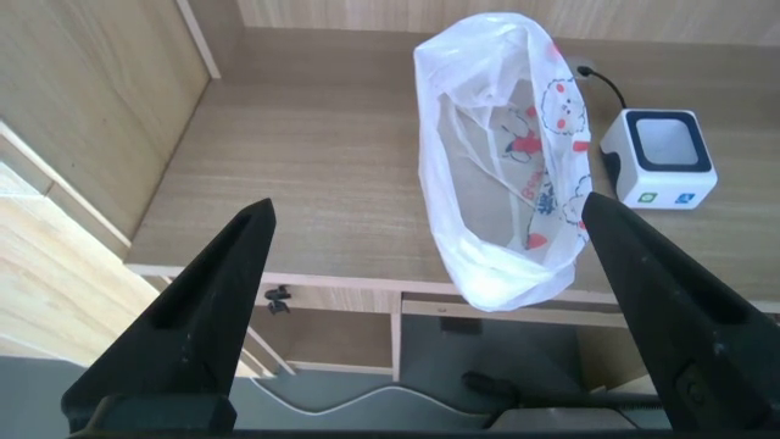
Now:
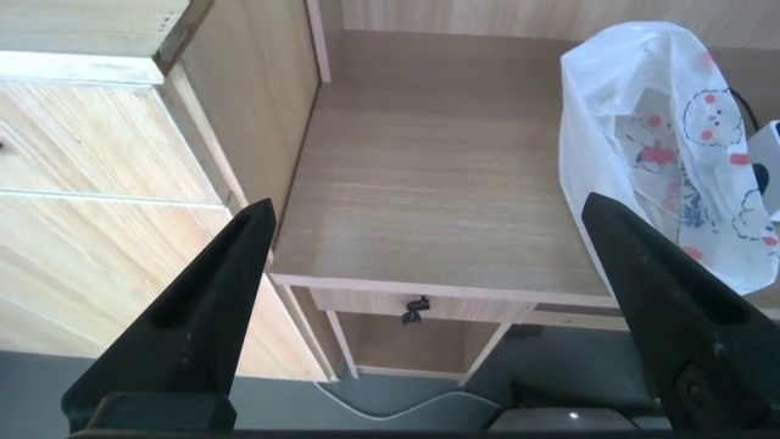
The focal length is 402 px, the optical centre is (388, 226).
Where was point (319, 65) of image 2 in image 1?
[205, 62]
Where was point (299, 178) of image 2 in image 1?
[170, 172]
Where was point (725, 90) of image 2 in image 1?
[570, 80]
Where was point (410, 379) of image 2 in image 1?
[346, 375]
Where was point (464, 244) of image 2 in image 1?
[318, 233]
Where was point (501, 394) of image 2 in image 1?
[436, 388]
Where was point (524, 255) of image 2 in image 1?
[374, 243]
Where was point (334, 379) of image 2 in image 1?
[269, 375]
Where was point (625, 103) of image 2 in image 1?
[500, 94]
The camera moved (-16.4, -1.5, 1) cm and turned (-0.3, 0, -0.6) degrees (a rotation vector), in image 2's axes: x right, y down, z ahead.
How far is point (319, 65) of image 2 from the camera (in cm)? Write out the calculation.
Match in image 1: (205, 62)
Lens distortion: small
Without the rotation = (205, 62) rotated by (0.3, 0, 0.6) degrees = (206, 58)
Shift in x = 206 - 319 = -113 px
Pixels from centre = 206 - 388 = -182 px
Depth = (focal length × move right - pixels from centre × move ahead) / shift = (402 × (-16.4) - (-182) × 1) / (-113) = (-6592.8 - (-182)) / (-113) = -6410.8 / (-113) = 56.7 cm
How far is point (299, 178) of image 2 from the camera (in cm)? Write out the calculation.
Match in image 1: (170, 172)
Lens distortion: small
Without the rotation = (170, 172) rotated by (0.3, 0, 0.6) degrees = (170, 168)
Shift in x = 170 - 299 = -129 px
Pixels from centre = 170 - 388 = -218 px
Depth = (focal length × move right - pixels from centre × move ahead) / shift = (402 × (-16.4) - (-218) × 1) / (-129) = (-6592.8 - (-218)) / (-129) = -6374.8 / (-129) = 49.4 cm
